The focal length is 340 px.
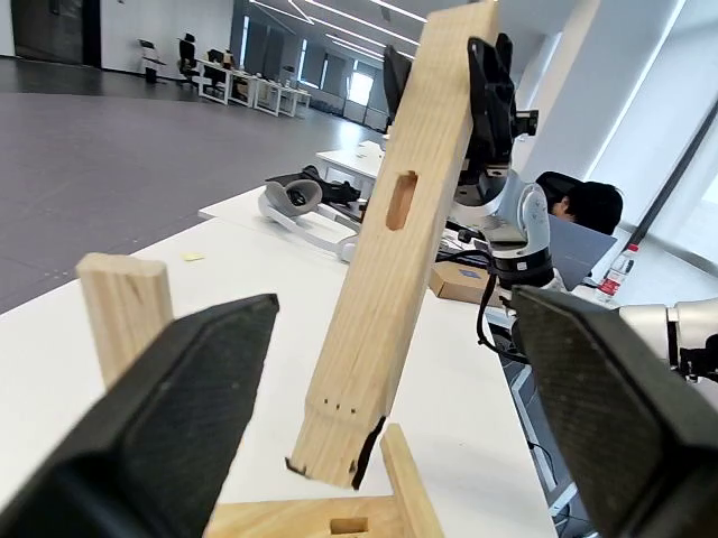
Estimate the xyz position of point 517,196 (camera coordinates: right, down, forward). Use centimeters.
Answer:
(13.2, -8.5, 32.6)

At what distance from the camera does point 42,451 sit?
281 mm

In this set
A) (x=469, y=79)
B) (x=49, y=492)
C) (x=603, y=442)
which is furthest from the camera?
(x=469, y=79)

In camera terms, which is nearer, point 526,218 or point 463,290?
point 526,218

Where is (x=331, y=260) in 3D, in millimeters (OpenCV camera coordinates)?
(-107, -56, 751)

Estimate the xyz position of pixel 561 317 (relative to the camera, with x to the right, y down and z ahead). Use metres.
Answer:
(0.039, 0.007, 0.073)

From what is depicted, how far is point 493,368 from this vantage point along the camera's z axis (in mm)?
587

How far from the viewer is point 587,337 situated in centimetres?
6.4

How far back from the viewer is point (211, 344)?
0.066 meters

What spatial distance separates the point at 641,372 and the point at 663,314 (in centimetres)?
34.5

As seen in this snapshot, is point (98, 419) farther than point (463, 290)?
No

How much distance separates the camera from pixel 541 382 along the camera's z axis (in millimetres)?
87

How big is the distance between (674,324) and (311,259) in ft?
1.960

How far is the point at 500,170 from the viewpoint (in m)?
0.281

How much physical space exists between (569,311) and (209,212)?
0.837 meters

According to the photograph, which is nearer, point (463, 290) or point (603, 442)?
point (603, 442)

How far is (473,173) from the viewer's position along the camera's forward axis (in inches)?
10.84

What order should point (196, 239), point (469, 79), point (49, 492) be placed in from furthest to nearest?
point (196, 239) → point (469, 79) → point (49, 492)

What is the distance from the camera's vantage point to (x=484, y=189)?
289 millimetres

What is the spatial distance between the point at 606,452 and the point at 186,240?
72.0cm

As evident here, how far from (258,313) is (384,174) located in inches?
5.08

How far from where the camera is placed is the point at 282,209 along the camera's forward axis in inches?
30.68

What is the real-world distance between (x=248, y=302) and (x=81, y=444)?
0.134 feet
